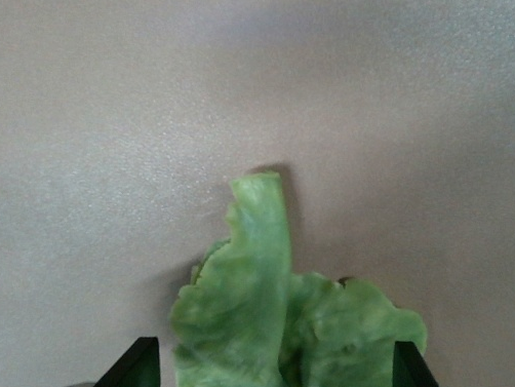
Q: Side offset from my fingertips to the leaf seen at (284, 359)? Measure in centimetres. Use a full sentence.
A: The side-to-side move that centers the gripper on the leaf seen at (284, 359) is 0.4 centimetres to the right.
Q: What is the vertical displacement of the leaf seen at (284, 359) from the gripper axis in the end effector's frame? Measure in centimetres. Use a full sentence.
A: The end-effector-frame vertical offset from the gripper line to the leaf seen at (284, 359) comes out to 0.4 centimetres up.
